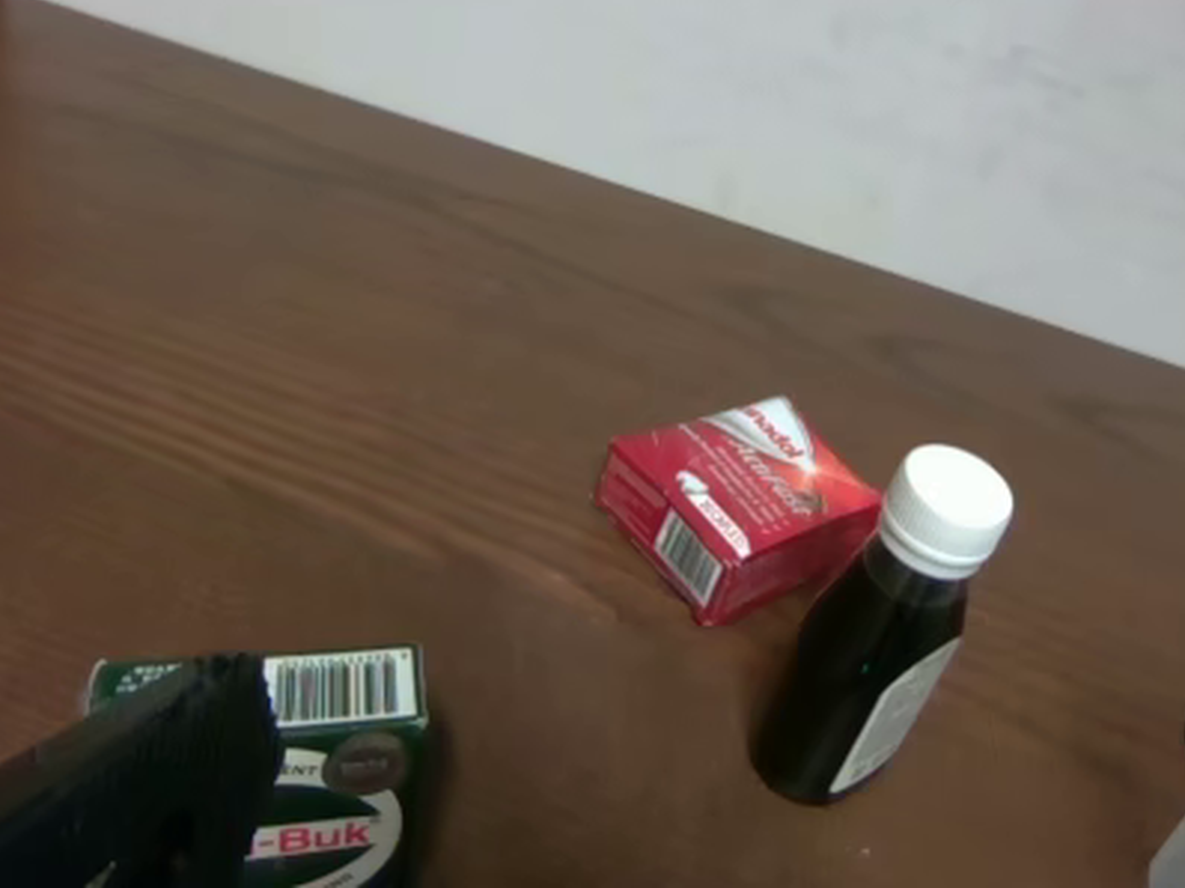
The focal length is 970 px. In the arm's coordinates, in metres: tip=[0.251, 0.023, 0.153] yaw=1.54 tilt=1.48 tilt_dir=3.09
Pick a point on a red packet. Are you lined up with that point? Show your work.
Red packet: at (739, 505)
Where the gripper would land, going straight down: below the picture
Gap right in the picture ≈ 0.049 m
Gap up in the picture ≈ 0.195 m
Picture right, in the arm's axes = (cos(yaw), sin(yaw)) = (cos(1.54), sin(1.54)) = (0.031, 1.000)
Picture up, in the arm's axes = (-sin(yaw), cos(yaw)) = (-1.000, 0.031)
Move = gap right * picture right + gap up * picture up = 0.049 * (0.031, 1.000) + 0.195 * (-1.000, 0.031) = (-0.193, 0.055) m
Goal = tip + move = (0.251, 0.023) + (-0.193, 0.055) = (0.058, 0.078) m
Length of the move = sqrt((-0.193)^2 + 0.055^2) = 0.201 m
Lined up (within 0.02 m)? 0.201 >= 0.02, so no
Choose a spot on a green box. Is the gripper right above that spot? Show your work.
Green box: at (323, 740)
Where the gripper would land, going straight down: below the picture
Gap right in the picture ≈ -0.050 m
Gap up in the picture ≈ 0.066 m
Picture right, in the arm's axes = (cos(yaw), sin(yaw)) = (cos(1.54), sin(1.54)) = (0.031, 1.000)
Picture up, in the arm's axes = (-sin(yaw), cos(yaw)) = (-1.000, 0.031)
Move = gap right * picture right + gap up * picture up = -0.050 * (0.031, 1.000) + 0.066 * (-1.000, 0.031) = (-0.068, -0.048) m
Goal = tip + move = (0.251, 0.023) + (-0.068, -0.048) = (0.183, -0.025) m
Length of the move = sqrt((-0.068)^2 + (-0.048)^2) = 0.083 m
Lined up (within 0.02 m)? 0.083 >= 0.02, so no
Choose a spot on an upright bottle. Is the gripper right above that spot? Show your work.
Upright bottle: at (885, 636)
Where the gripper would land, going straight down: below the picture
Gap right in the picture ≈ 0.078 m
Gap up in the picture ≈ 0.116 m
Picture right, in the arm's axes = (cos(yaw), sin(yaw)) = (cos(1.54), sin(1.54)) = (0.031, 1.000)
Picture up, in the arm's axes = (-sin(yaw), cos(yaw)) = (-1.000, 0.031)
Move = gap right * picture right + gap up * picture up = 0.078 * (0.031, 1.000) + 0.116 * (-1.000, 0.031) = (-0.114, 0.082) m
Goal = tip + move = (0.251, 0.023) + (-0.114, 0.082) = (0.137, 0.105) m
Length of the move = sqrt((-0.114)^2 + 0.082^2) = 0.140 m
Lined up (within 0.02 m)? 0.140 >= 0.02, so no
